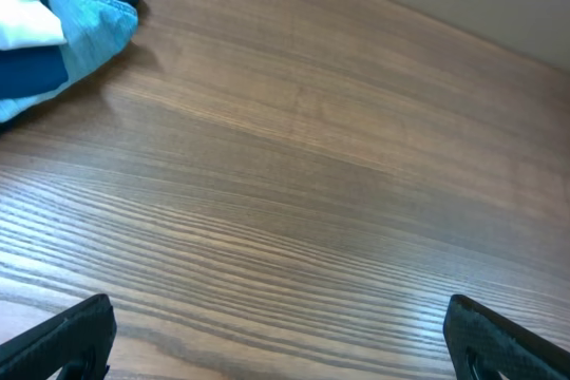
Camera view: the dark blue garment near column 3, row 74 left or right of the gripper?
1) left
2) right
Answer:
1) left
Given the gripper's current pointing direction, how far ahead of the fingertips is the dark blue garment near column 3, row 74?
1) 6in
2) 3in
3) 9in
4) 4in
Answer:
3) 9in
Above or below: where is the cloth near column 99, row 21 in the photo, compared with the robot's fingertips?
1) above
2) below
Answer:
1) above
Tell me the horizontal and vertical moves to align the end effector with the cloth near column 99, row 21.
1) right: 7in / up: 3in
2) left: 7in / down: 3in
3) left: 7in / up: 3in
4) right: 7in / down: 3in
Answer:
3) left: 7in / up: 3in
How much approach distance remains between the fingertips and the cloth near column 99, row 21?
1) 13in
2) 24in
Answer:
1) 13in
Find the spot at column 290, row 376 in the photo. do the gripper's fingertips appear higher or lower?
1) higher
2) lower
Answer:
1) higher
